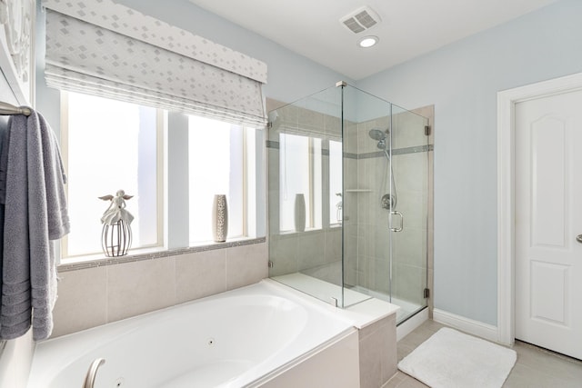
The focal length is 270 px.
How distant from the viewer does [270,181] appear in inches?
93.4

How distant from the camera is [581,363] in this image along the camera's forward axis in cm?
191

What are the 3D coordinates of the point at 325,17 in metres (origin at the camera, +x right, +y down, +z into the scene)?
(0.27, -1.37, 2.09)

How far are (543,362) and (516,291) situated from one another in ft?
1.62

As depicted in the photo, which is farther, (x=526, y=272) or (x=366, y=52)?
(x=366, y=52)

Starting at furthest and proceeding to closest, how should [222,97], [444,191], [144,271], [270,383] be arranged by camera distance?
[444,191]
[222,97]
[144,271]
[270,383]

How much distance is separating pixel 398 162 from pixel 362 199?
25.1 inches

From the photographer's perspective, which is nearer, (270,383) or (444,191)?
(270,383)

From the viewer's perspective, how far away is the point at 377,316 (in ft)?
5.53

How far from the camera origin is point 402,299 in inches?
98.2

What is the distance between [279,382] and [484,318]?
80.8 inches

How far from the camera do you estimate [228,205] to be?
90.2 inches

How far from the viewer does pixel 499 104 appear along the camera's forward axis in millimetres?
2193

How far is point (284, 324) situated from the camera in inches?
70.9

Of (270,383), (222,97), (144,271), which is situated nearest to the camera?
(270,383)

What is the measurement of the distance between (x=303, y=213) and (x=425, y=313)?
5.30 feet

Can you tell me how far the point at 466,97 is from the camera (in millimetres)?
2395

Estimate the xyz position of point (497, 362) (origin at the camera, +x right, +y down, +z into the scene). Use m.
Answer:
(1.50, 1.22, 1.94)

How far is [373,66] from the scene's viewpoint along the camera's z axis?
2.91m

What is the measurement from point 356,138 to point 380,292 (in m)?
1.34

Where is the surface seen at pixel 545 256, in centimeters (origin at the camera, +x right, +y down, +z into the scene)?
(196, 48, 207)

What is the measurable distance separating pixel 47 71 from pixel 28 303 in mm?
1277

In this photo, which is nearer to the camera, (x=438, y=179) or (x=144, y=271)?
(x=144, y=271)
